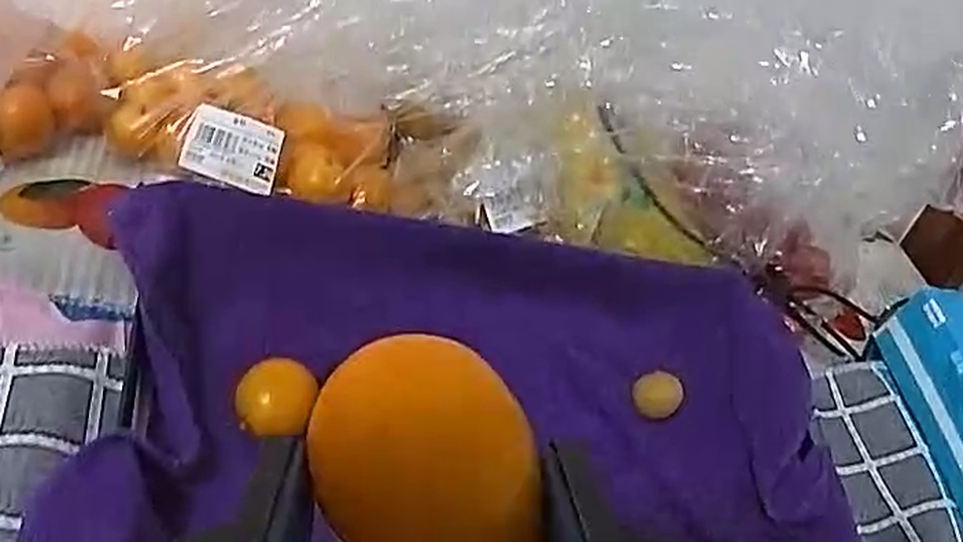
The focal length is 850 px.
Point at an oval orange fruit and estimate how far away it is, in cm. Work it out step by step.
Position in the image: (424, 467)
Edges: (342, 541), (526, 415)
Span in pixels = √((526 - 342)² + (541 - 415)²) = 223 px
True span ≈ 3.0 cm
Depth = focal length × true span / span in pixels = 850 × 3.0 / 223 = 11.4 cm
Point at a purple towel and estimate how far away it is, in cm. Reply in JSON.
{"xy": [242, 280], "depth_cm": 39.8}
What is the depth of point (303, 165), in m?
0.45
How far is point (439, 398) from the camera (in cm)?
11.1
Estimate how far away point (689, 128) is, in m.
0.47
